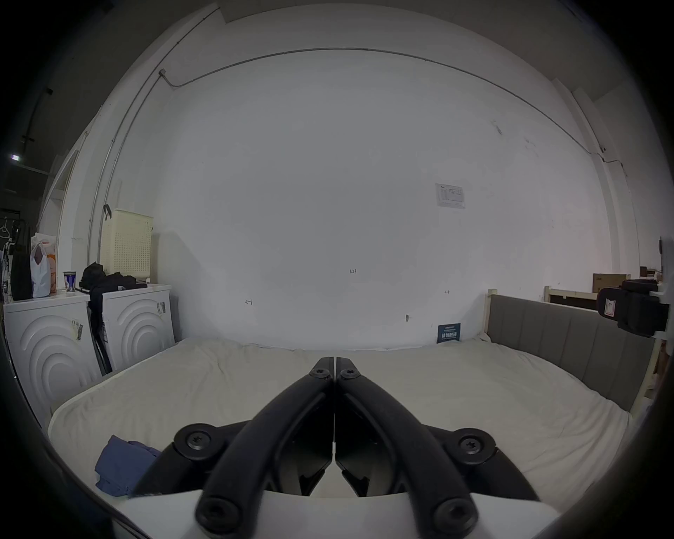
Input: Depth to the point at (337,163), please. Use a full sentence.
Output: The point at (337,163) appears at a camera distance of 116.3 cm.
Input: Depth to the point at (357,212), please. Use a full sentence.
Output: The point at (357,212) appears at a camera distance of 116.6 cm.
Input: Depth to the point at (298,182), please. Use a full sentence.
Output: The point at (298,182) appears at a camera distance of 116.7 cm.
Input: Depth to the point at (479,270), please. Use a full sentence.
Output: The point at (479,270) appears at a camera distance of 116.0 cm.
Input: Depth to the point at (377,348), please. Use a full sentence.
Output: The point at (377,348) appears at a camera distance of 115.5 cm.
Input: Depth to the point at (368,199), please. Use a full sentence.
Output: The point at (368,199) appears at a camera distance of 116.5 cm.
